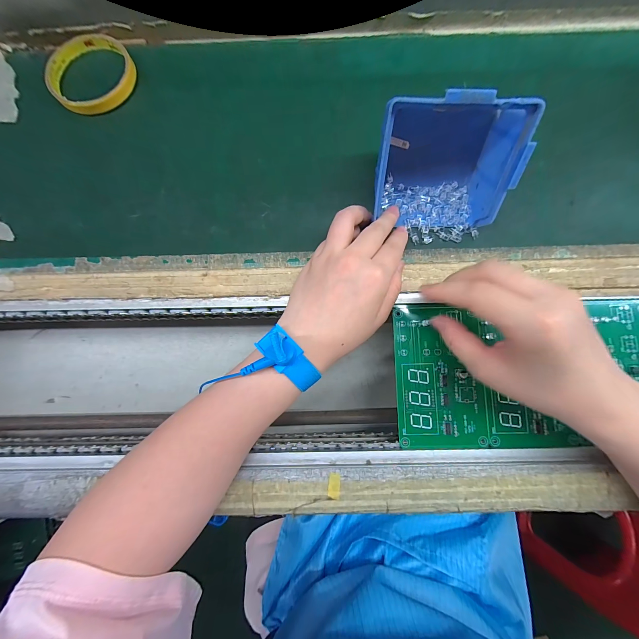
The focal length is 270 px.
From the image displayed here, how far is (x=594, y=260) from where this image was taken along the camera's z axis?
9.60 inches

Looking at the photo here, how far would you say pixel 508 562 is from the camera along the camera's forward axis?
0.344 meters

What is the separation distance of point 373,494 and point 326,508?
0.039m

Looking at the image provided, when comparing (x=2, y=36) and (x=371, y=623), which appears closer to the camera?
(x=371, y=623)

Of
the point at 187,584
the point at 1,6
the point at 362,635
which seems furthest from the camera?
the point at 1,6

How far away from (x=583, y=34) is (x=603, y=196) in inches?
7.09

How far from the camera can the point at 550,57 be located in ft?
0.901

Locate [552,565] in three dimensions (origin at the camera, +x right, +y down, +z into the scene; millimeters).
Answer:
(602, 636, 705)

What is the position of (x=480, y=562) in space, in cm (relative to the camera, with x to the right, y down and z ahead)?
(17.5, 26.5, 29.8)

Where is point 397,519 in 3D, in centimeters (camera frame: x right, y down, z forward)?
(9.7, 24.8, 33.9)

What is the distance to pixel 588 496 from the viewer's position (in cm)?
22.1

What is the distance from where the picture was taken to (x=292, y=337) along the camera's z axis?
0.205m

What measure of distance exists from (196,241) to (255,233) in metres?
0.055

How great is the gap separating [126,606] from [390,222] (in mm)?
320

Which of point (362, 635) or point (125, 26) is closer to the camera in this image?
point (362, 635)

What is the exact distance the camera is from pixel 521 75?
10.70 inches

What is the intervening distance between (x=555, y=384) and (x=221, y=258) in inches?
10.37

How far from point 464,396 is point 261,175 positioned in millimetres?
277

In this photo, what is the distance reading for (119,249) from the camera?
0.247 metres

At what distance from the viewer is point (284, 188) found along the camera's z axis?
0.260 meters

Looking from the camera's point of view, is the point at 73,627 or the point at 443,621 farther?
the point at 443,621

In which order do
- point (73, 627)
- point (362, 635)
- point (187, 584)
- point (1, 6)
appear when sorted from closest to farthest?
point (73, 627), point (187, 584), point (362, 635), point (1, 6)

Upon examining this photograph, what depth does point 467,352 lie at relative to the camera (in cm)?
20.0
